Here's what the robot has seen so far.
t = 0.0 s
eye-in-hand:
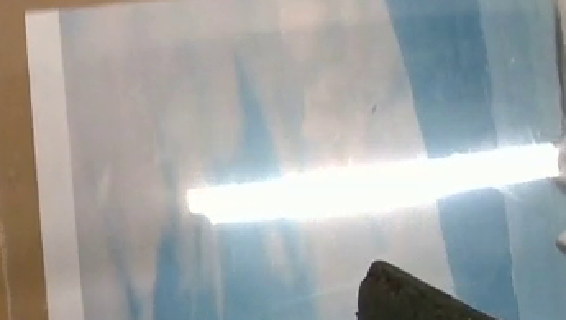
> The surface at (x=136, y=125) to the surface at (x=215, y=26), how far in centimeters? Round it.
5 centimetres
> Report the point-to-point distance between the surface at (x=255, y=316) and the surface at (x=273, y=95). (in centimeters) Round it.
9 centimetres
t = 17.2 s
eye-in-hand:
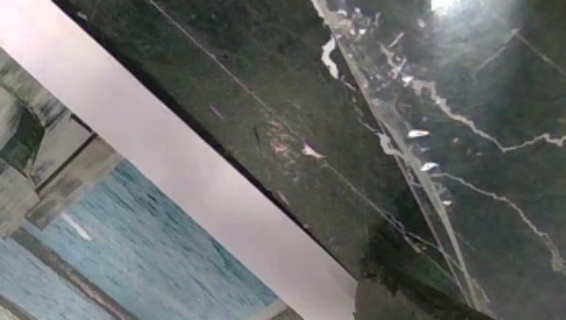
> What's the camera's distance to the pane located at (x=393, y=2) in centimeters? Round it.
12 centimetres
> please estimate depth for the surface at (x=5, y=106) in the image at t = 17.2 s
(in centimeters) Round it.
14 centimetres
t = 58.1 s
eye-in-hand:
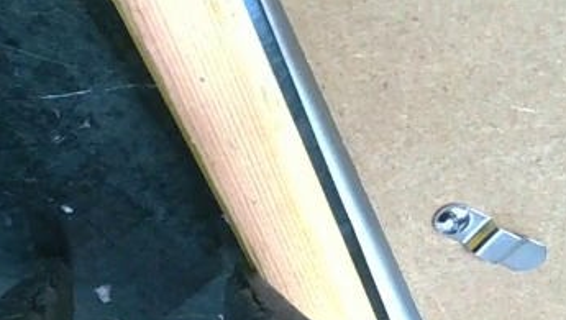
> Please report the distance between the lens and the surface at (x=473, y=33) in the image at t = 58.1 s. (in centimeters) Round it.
15 centimetres
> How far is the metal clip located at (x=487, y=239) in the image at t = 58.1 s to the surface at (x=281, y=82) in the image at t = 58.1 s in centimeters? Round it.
7 centimetres
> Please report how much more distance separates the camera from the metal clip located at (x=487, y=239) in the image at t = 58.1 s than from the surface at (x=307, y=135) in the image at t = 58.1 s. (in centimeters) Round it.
3 centimetres
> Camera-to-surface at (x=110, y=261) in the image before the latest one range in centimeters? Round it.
16 centimetres
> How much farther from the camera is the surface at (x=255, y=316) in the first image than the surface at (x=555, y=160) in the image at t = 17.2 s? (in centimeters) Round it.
15 centimetres
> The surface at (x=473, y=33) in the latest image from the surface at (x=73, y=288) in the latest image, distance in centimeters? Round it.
10 centimetres
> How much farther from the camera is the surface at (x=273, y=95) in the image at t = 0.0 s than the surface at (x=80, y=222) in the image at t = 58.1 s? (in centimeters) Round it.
16 centimetres
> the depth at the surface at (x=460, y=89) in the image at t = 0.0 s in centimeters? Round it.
31 centimetres
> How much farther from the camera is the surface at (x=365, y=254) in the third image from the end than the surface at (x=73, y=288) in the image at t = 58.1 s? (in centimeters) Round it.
16 centimetres
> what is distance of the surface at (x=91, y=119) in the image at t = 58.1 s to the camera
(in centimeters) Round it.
13 centimetres
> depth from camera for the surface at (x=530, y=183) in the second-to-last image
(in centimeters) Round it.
14 centimetres
